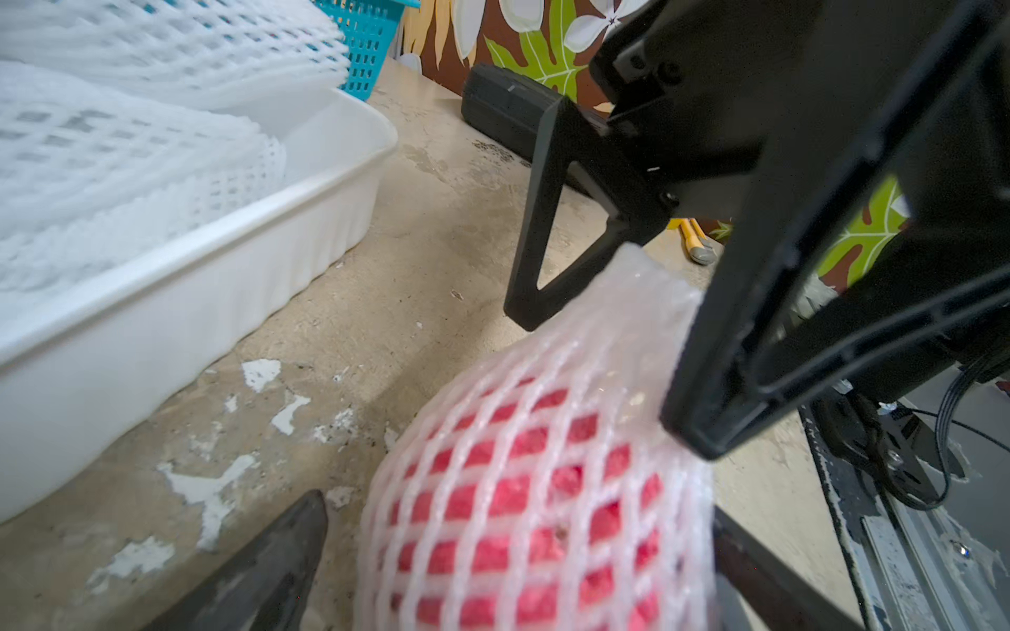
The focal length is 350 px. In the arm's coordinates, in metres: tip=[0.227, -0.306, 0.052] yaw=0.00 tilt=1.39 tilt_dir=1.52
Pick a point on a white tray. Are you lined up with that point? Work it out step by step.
White tray: at (100, 353)
Where the gripper would land if lowered straight down: (461, 573)
Offset right in the picture ~ -0.102 m
Offset up in the picture ~ 0.015 m
Picture right, in the arm's axes = (cos(yaw), sin(yaw)) = (cos(0.00), sin(0.00)) = (1.000, 0.000)
Picture up, in the arm's axes = (-sin(yaw), cos(yaw)) = (0.000, 1.000)
Move = offset right * picture right + offset up * picture up = -0.102 * (1.000, 0.000) + 0.015 * (0.000, 1.000) = (-0.102, 0.015) m
New position = tip + move = (0.227, -0.306) + (-0.102, 0.015) = (0.125, -0.291) m
Distance to move = sqrt((-0.102)**2 + 0.015**2) = 0.103 m
Lined up (within 0.02 m)? 0.103 >= 0.02, so no
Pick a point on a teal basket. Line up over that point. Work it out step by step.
Teal basket: at (366, 20)
Where the gripper would land if lowered straight down: (461, 573)
Offset right in the picture ~ -0.155 m
Offset up in the picture ~ 0.381 m
Picture right, in the arm's axes = (cos(yaw), sin(yaw)) = (cos(0.00), sin(0.00)) = (1.000, 0.000)
Picture up, in the arm's axes = (-sin(yaw), cos(yaw)) = (0.000, 1.000)
Move = offset right * picture right + offset up * picture up = -0.155 * (1.000, 0.000) + 0.381 * (0.000, 1.000) = (-0.155, 0.381) m
New position = tip + move = (0.227, -0.306) + (-0.155, 0.381) = (0.072, 0.075) m
Distance to move = sqrt((-0.155)**2 + 0.381**2) = 0.411 m
Lined up to begin with (within 0.02 m)? 0.411 >= 0.02, so no
